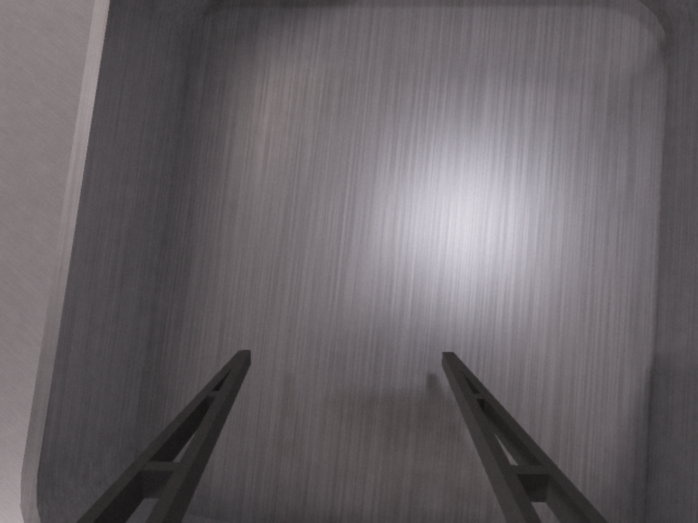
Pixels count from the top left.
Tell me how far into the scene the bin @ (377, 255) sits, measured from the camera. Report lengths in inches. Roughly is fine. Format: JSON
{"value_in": 9}

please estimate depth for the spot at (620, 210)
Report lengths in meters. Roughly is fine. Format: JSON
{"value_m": 0.21}

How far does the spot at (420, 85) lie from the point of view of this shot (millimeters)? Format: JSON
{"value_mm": 236}

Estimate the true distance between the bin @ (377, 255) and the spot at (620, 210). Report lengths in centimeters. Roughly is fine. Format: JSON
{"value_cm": 11}

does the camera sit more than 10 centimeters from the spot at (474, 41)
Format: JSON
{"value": true}

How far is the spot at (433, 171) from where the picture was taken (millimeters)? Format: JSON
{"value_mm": 230}

